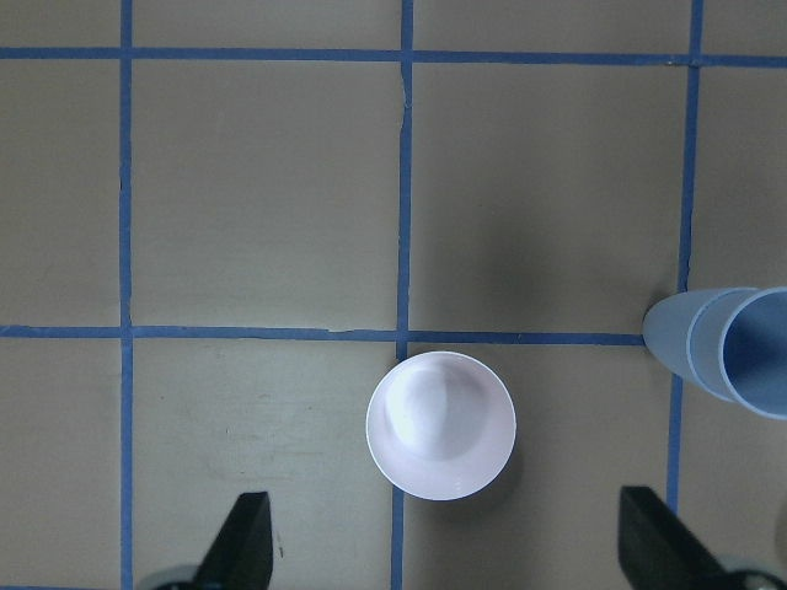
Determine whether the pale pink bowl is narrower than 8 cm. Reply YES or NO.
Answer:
NO.
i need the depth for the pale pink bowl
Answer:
48.5 cm.
